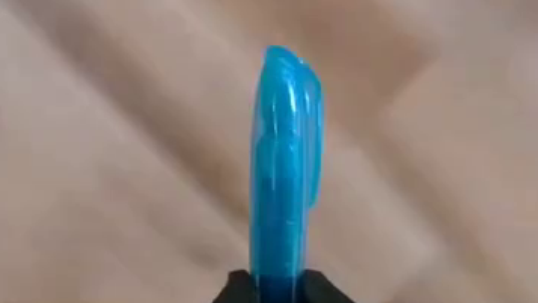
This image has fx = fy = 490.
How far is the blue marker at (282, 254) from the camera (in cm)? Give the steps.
Actual size ~ 1.1 cm
Endpoints: (251, 253), (305, 255)
Apparent size = sqrt((305 - 251)**2 + (255 - 253)**2) = 54 px
Depth = focal length * actual size / apparent size = 490 * 1.1 / 54 = 10.0 cm
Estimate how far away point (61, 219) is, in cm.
15.3
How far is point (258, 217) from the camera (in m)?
0.098
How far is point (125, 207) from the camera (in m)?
0.154
